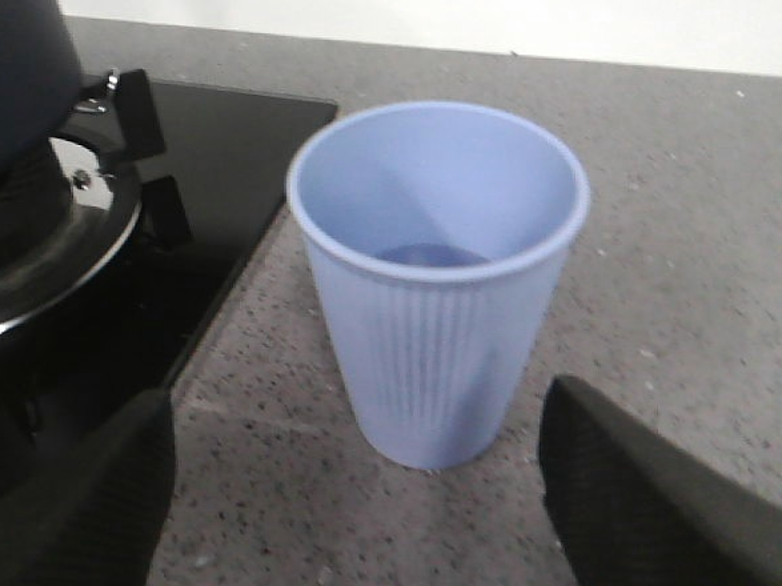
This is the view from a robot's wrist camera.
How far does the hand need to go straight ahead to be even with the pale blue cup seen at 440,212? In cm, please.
Close to 12.4 cm.
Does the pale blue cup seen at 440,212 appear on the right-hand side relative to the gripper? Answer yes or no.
Yes.
